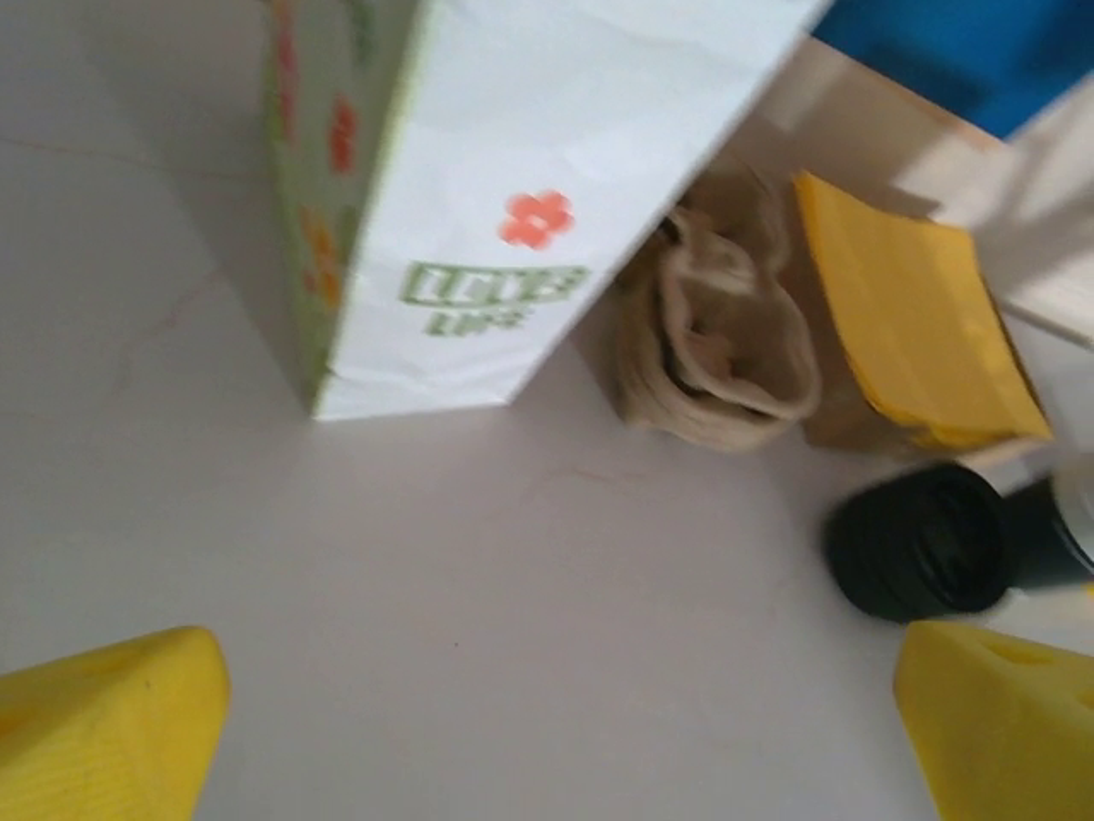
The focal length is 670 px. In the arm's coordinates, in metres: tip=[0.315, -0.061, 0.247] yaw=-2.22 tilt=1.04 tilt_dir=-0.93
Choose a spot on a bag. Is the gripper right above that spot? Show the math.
Bag: at (496, 189)
Where the gripper would land: (315, 753)
Gap right in the picture ≈ 0.005 m
Gap up in the picture ≈ 0.152 m
Picture right, in the arm's axes = (cos(yaw), sin(yaw)) = (cos(-2.22), sin(-2.22)) = (-0.605, -0.797)
Picture up, in the arm's axes = (-sin(yaw), cos(yaw)) = (0.797, -0.605)
Move = gap right × picture right + gap up × picture up = 0.005 × (-0.605, -0.797) + 0.152 × (0.797, -0.605) = (0.118, -0.096) m
Goal = tip + move = (0.315, -0.061) + (0.118, -0.096) = (0.433, -0.157) m
Length of the move = √(0.118² + (-0.096)²) = 0.152 m
Lined up (within 0.02 m)? 0.152 ≥ 0.02, so no
